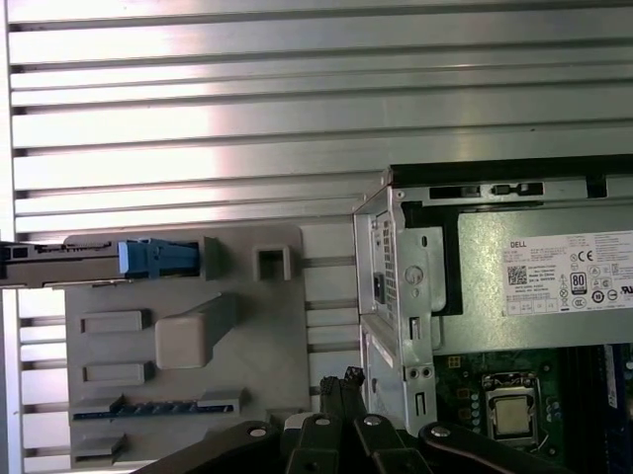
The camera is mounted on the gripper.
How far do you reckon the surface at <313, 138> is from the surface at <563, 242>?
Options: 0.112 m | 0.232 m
0.232 m
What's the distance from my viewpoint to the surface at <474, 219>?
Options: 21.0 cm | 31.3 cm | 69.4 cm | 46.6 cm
21.0 cm
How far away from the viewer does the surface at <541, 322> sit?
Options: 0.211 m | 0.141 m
0.211 m
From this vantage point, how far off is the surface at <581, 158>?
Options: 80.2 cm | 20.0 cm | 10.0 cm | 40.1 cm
20.0 cm
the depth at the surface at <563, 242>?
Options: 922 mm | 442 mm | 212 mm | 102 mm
212 mm
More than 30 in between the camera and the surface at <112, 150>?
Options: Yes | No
No
